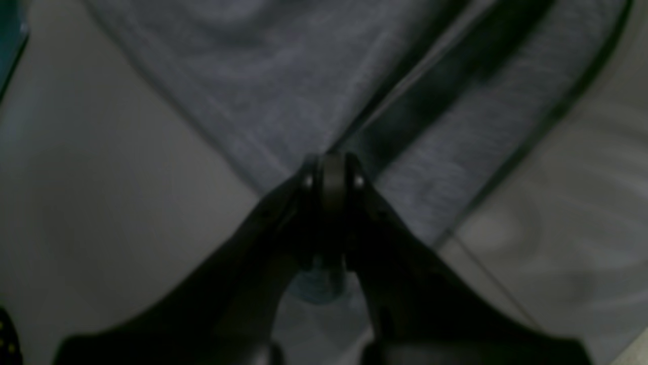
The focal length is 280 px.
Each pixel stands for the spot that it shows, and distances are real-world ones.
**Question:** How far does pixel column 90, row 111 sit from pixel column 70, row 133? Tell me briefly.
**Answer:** They're about 3 centimeters apart.

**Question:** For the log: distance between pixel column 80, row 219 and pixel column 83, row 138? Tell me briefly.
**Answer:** It's about 8 centimeters.

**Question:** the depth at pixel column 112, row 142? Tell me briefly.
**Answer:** Roughly 25 centimeters.

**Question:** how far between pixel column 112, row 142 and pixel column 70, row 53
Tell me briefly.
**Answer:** ~10 centimeters

